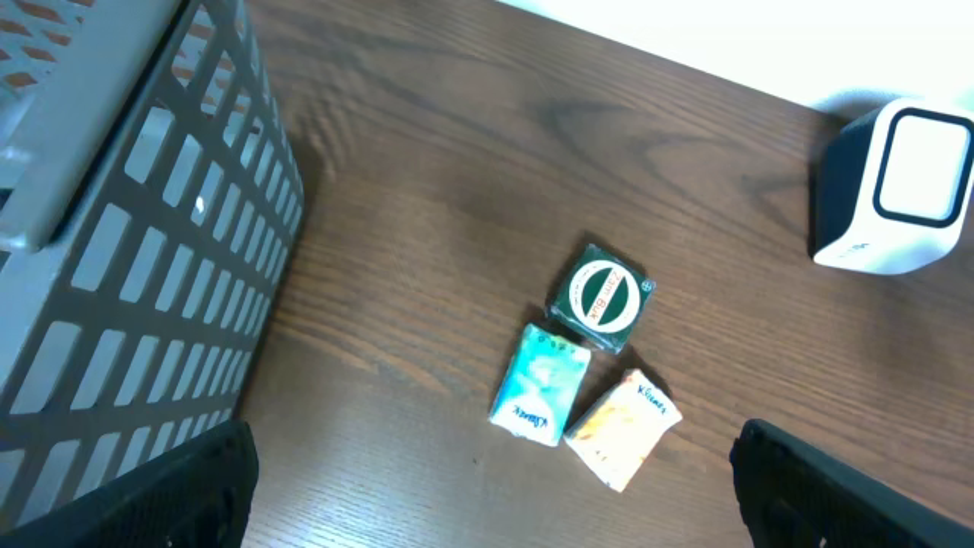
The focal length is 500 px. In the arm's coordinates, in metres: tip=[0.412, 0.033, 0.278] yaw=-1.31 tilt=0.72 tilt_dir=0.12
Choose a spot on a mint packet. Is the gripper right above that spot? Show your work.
Mint packet: pixel (550, 363)
Going straight down, the gripper lands at: (440, 416)
Gap right in the picture ≈ 0.075 m
Gap up in the picture ≈ 0.038 m
Picture right, in the arm's axes = (cos(yaw), sin(yaw)) = (cos(-1.31), sin(-1.31)) = (0.258, -0.966)
Picture up, in the arm's axes = (-sin(yaw), cos(yaw)) = (0.966, 0.258)
Move = gap right × picture right + gap up × picture up = 0.075 × (0.258, -0.966) + 0.038 × (0.966, 0.258) = (0.056, -0.063) m
Goal = tip + move = (0.412, 0.033) + (0.056, -0.063) = (0.468, -0.030) m
Length of the move = √(0.056² + (-0.063)²) = 0.084 m
Lined up (within 0.02 m)? 0.084 ≥ 0.02, so no
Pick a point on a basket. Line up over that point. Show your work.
Basket: pixel (154, 189)
Going straight down, the gripper lands at: (440, 416)
Gap right in the picture ≈ -0.107 m
Gap up in the picture ≈ 0.077 m
Picture right, in the arm's axes = (cos(yaw), sin(yaw)) = (cos(-1.31), sin(-1.31)) = (0.258, -0.966)
Picture up, in the arm's axes = (-sin(yaw), cos(yaw)) = (0.966, 0.258)
Move = gap right × picture right + gap up × picture up = -0.107 × (0.258, -0.966) + 0.077 × (0.966, 0.258) = (0.047, 0.123) m
Goal = tip + move = (0.412, 0.033) + (0.047, 0.123) = (0.459, 0.156) m
Length of the move = √(0.047² + 0.123²) = 0.132 m
Lined up before moving (within 0.02 m)? 0.132 ≥ 0.02, so no
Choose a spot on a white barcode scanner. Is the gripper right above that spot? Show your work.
White barcode scanner: pixel (894, 168)
Going straight down, the gripper lands at: (440, 416)
Gap right in the picture ≈ 0.332 m
Gap up in the picture ≈ 0.185 m
Picture right, in the arm's axes = (cos(yaw), sin(yaw)) = (cos(-1.31), sin(-1.31)) = (0.258, -0.966)
Picture up, in the arm's axes = (-sin(yaw), cos(yaw)) = (0.966, 0.258)
Move = gap right × picture right + gap up × picture up = 0.332 × (0.258, -0.966) + 0.185 × (0.966, 0.258) = (0.264, -0.273) m
Goal = tip + move = (0.412, 0.033) + (0.264, -0.273) = (0.676, -0.240) m
Length of the move = √(0.264² + (-0.273)²) = 0.380 m
Lined up (within 0.02 m)? 0.380 ≥ 0.02, so no
